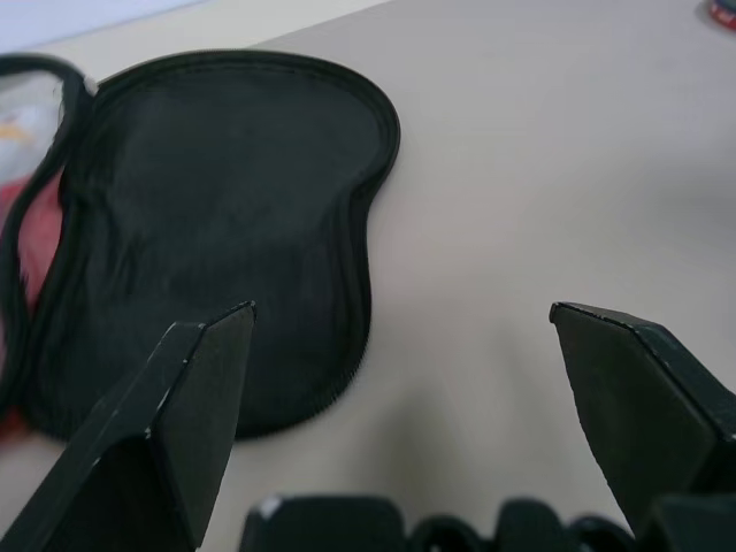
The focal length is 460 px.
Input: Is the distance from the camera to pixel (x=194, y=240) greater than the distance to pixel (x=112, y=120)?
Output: nope
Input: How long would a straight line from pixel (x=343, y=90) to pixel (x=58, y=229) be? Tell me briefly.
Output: approx 161 mm
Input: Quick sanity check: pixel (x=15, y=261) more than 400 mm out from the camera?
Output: nope
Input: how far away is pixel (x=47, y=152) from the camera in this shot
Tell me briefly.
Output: I'd estimate 207 mm.
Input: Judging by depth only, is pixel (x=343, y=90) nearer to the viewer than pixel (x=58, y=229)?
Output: nope
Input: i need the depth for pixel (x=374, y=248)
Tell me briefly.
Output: It's 191 mm away.
